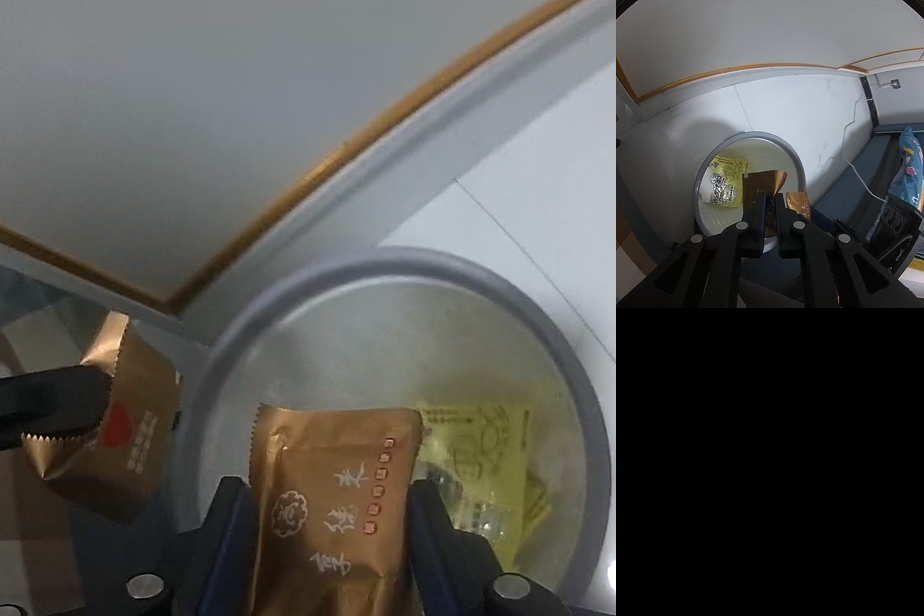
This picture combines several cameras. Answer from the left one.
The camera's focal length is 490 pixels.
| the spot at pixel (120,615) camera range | 2.5 in |
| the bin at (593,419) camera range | 6.2 in |
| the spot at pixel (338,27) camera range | 11.8 in |
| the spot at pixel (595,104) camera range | 16.4 in |
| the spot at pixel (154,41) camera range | 10.0 in |
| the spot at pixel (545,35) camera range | 14.1 in |
